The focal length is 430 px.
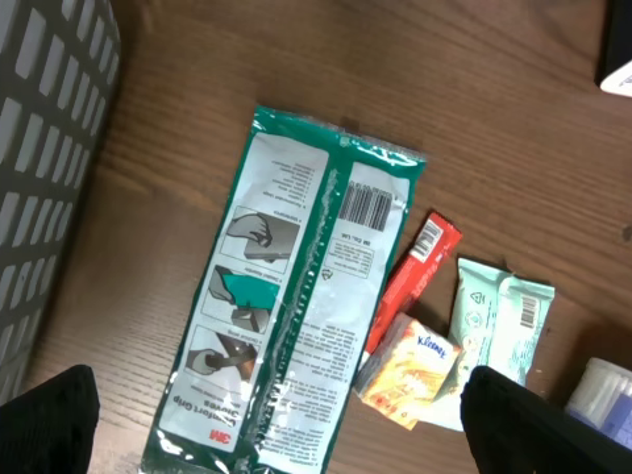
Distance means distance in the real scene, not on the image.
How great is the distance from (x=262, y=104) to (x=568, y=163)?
0.265 m

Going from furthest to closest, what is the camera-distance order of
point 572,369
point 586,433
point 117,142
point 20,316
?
point 572,369
point 117,142
point 20,316
point 586,433

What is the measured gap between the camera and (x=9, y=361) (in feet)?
0.794

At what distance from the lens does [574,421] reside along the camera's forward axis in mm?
70

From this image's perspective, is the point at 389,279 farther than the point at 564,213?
No

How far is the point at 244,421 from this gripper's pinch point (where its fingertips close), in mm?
248

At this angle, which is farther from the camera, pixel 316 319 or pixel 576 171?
pixel 576 171

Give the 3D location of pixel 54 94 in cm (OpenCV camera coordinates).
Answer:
(-12.4, -6.8, 19.1)

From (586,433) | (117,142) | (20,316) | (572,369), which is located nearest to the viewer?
(586,433)

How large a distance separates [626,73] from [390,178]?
21.2 centimetres

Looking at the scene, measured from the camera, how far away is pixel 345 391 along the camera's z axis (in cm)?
32.7

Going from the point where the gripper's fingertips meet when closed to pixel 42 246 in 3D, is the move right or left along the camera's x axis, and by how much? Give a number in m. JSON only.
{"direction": "left", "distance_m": 0.153}

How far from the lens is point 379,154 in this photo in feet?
1.109

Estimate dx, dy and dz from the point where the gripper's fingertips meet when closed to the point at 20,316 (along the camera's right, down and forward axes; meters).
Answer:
(-0.165, 0.013, 0.142)

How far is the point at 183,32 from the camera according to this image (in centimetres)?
32.9

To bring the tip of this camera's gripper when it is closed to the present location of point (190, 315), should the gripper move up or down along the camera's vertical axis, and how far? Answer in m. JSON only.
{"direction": "down", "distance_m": 0.026}

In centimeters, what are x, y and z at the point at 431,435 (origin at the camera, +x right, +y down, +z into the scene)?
(9.4, 16.3, 36.0)

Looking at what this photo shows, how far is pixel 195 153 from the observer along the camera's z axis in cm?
33.0

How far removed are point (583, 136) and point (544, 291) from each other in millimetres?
140

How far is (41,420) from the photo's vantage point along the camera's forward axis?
7.1 cm

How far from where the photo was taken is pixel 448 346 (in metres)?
0.330

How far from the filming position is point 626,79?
1.212ft

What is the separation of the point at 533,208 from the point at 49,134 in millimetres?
363

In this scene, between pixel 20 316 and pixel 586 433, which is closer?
pixel 586 433

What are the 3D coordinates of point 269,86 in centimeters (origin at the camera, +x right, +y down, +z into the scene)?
(-3.8, -12.1, 34.1)

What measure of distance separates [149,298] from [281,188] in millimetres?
133

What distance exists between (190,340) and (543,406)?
0.906 ft
